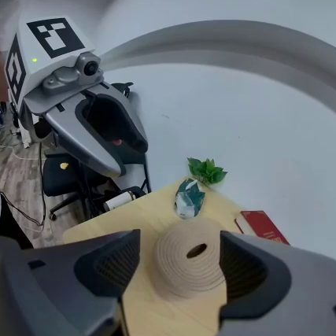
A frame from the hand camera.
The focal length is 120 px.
### How far into the scene is the spot at (235,227), counting from the camera? Round it.
0.39 m.

### Can you tell me which is farther away, the spot at (256,212) or the paper roll @ (193,260)?
The spot at (256,212).

### Roughly how far is the spot at (91,210) from the paper roll @ (193,260) in the actual scene? Round it.
0.69 m.

### Out of the spot at (188,172) and the spot at (262,186), which one is the farther away?
The spot at (188,172).

### Checking: how far is the spot at (120,215) from my camera right now? Round it.
0.34 m.

### Does the gap between the lens and the spot at (91,210) exceed 0.3 m? Reply YES or NO.
YES.

